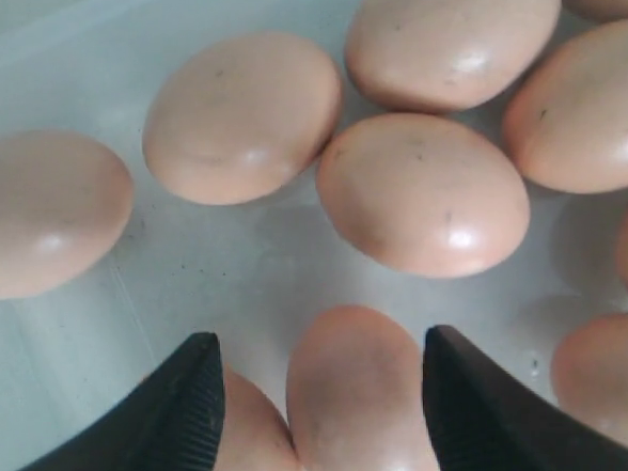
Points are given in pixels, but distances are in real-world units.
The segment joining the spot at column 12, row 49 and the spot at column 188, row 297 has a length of 4.1 inches.
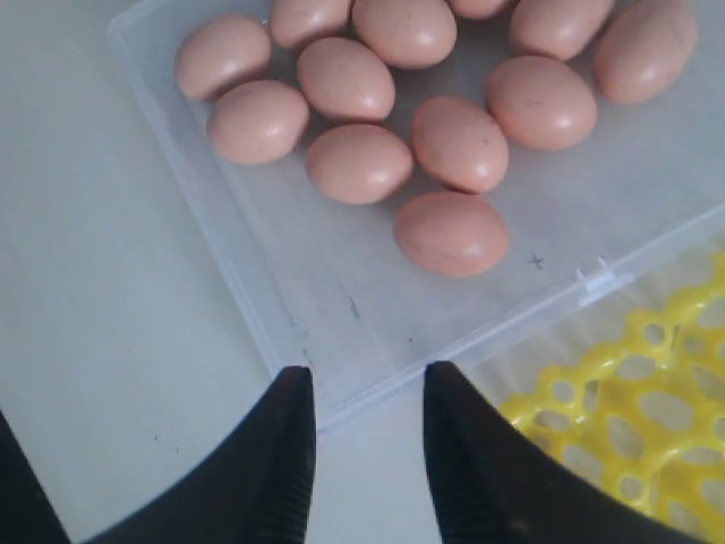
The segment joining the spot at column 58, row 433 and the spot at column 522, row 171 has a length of 12.6 inches.
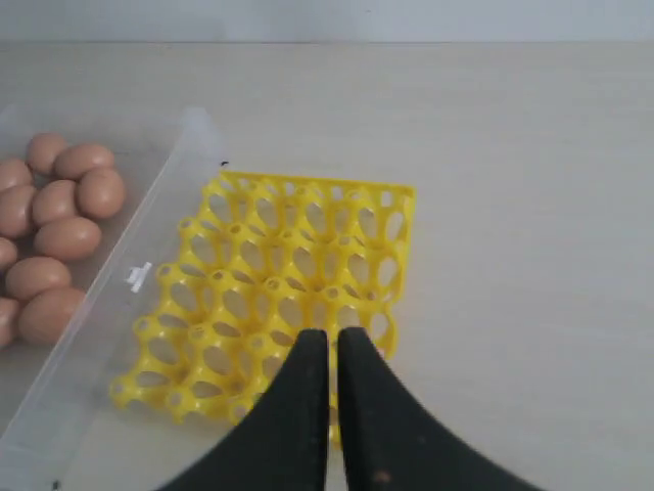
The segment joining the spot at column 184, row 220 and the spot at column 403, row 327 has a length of 8.4 inches.
